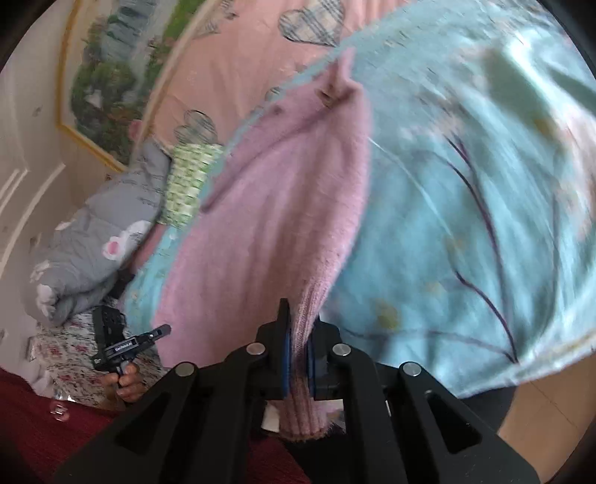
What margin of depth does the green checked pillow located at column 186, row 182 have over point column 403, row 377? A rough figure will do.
Approximately 74 centimetres.
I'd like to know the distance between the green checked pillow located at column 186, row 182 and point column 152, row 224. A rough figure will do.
Approximately 21 centimetres.
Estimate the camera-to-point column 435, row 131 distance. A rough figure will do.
Approximately 14 centimetres.
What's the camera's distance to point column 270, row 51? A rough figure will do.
Approximately 49 centimetres.
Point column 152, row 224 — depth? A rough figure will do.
Approximately 77 centimetres.
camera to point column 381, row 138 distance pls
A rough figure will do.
Approximately 17 centimetres.
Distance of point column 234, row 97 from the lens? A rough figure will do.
Approximately 63 centimetres.
